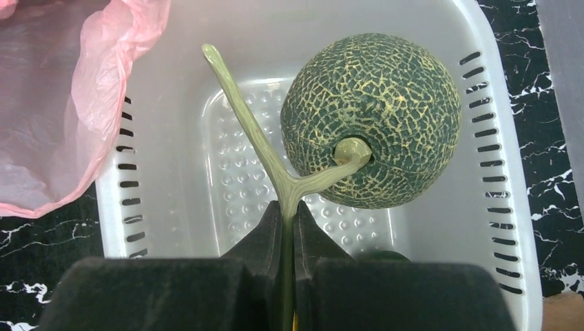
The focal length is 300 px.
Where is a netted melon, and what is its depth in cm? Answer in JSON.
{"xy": [374, 93], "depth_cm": 15.3}
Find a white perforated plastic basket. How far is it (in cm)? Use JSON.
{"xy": [185, 189], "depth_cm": 29.9}
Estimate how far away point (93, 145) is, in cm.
17.8
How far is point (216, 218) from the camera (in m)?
0.337
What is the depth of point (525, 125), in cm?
38.1
